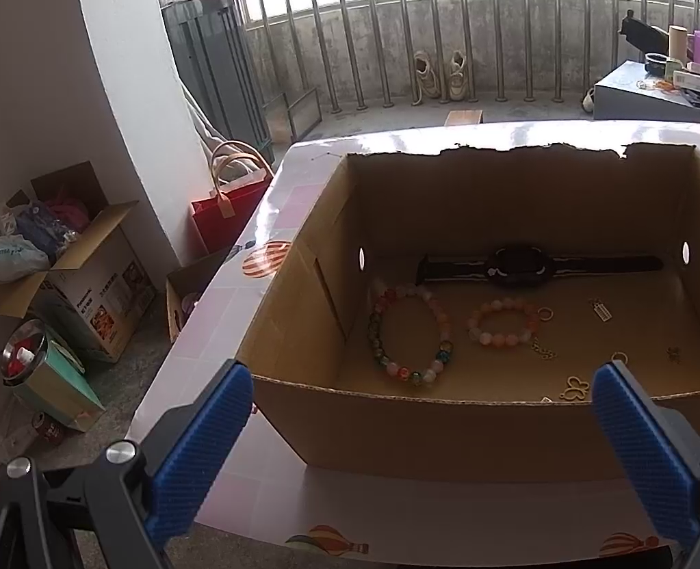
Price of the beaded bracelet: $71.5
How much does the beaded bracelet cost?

$71.5

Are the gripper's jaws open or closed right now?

They are open.

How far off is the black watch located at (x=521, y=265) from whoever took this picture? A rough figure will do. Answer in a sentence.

The depth is 13 inches.

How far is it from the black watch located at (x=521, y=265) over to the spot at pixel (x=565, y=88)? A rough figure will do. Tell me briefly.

Around 74 inches, point to point.

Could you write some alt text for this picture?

Two blue-tipped gripper jaws in front of an open cardboard box holding a black watch, beaded bracelets and small metal charms.

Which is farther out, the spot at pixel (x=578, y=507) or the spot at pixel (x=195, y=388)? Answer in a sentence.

The spot at pixel (x=195, y=388) is deeper.

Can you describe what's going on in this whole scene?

An open cardboard box sits on a table with a pale, patterned cover, and inside it are a black watch, two beaded bracelets and several small charms. A gripper with blue pads reaches in from the bottom of the view. Around the table are a red bag, a carton stuffed with odds and ends, and a pair of shoes by a railing in the background.

